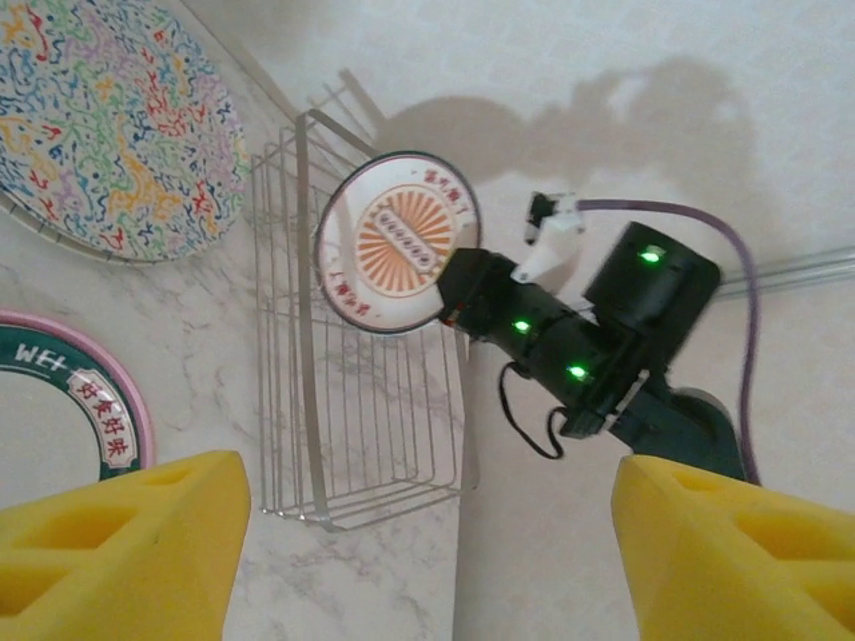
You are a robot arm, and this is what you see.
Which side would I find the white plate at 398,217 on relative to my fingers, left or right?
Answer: left
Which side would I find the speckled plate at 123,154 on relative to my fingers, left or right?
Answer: left
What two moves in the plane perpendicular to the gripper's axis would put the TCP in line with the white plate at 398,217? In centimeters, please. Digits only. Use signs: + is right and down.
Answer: -3.5, 9.3
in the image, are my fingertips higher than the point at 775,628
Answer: Yes.
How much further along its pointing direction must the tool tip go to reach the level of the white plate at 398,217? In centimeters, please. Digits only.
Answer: 42.3
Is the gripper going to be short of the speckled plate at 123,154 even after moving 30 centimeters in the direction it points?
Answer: Yes.
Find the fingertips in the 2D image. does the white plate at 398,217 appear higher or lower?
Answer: Higher.
